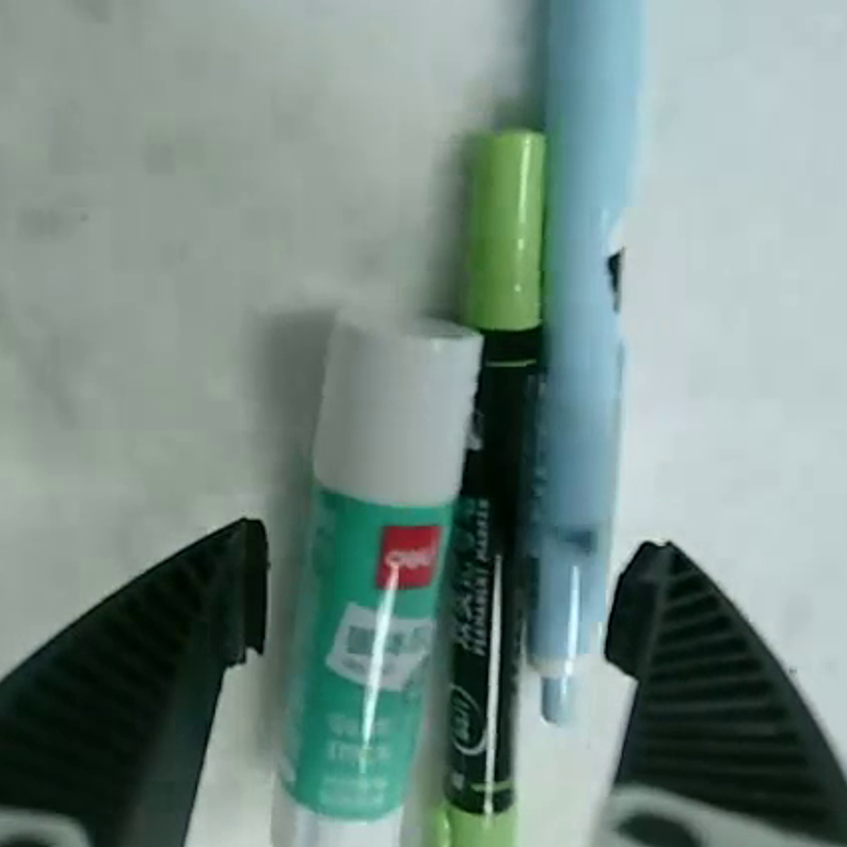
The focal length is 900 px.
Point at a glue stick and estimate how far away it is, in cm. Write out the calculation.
Pixel: (389, 449)
Endpoints: (301, 588), (435, 609)
Apparent span = √((435 − 301)² + (609 − 588)²) = 136 px
Real span ≈ 2.1 cm
Depth = focal length × real span ÷ apparent span = 900 × 2.1 ÷ 136 = 13.9 cm
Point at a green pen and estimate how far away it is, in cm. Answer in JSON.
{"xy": [491, 584], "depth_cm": 14.9}
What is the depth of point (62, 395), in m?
0.14
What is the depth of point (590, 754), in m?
0.17
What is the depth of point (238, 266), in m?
0.14
